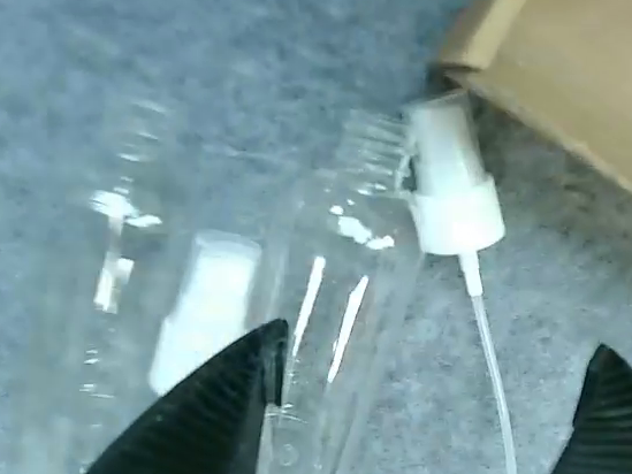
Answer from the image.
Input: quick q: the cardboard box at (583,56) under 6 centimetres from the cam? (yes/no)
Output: no
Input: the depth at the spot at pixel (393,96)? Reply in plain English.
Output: 14.1 centimetres from the camera.
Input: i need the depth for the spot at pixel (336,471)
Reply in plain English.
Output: Close to 18.4 centimetres.
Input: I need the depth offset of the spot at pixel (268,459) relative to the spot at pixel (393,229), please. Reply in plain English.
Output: It's 3.2 centimetres farther away.
